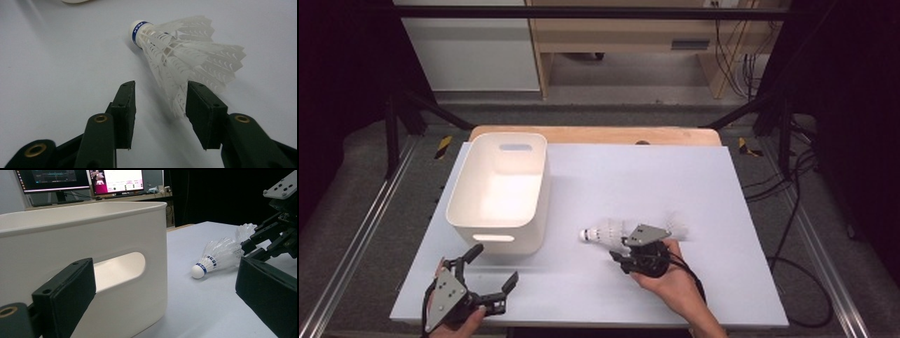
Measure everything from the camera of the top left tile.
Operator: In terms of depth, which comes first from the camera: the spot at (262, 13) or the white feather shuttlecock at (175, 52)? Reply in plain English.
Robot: Comparing the spot at (262, 13) with the white feather shuttlecock at (175, 52), the nearer to the camera is the white feather shuttlecock at (175, 52).
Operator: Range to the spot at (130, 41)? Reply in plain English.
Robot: From the lens, the spot at (130, 41) is about 17.3 centimeters away.
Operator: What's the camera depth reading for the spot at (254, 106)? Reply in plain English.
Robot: The depth at the spot at (254, 106) is 13.4 centimeters.
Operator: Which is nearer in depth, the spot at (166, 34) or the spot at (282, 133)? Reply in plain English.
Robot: The nearer to the camera, of the spot at (166, 34) and the spot at (282, 133), is the spot at (166, 34).
